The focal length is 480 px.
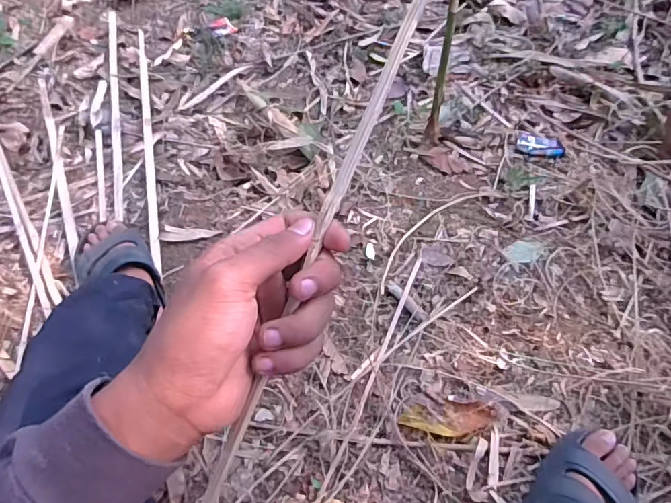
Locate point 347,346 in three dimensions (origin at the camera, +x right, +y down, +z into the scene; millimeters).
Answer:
(20, 155, 780)

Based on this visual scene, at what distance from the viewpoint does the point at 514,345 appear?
30.40 inches

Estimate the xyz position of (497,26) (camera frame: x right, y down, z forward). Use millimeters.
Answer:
(413, -572, 1238)

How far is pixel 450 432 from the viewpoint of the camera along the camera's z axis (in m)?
0.702

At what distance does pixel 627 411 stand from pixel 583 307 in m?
0.171

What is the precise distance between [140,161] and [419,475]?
74.1 cm

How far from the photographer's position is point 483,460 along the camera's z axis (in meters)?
0.671

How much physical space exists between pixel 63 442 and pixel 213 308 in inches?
3.87

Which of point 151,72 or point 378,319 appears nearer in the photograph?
point 378,319

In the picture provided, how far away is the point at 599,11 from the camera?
1292mm

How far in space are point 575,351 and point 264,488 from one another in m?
0.516

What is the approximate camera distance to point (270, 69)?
111.9 centimetres

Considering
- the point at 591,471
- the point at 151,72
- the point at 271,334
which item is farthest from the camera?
the point at 151,72

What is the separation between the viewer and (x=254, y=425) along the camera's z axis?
695mm

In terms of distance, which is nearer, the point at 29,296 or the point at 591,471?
the point at 591,471

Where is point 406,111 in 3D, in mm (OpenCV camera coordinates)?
(151, -298, 1034)

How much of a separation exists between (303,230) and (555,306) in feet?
2.170

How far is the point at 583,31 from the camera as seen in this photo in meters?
1.252

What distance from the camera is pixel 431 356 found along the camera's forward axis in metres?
0.768

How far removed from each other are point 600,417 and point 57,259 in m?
0.902

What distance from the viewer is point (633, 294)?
2.648 feet

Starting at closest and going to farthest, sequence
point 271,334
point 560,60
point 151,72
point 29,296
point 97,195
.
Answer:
point 271,334, point 29,296, point 97,195, point 151,72, point 560,60
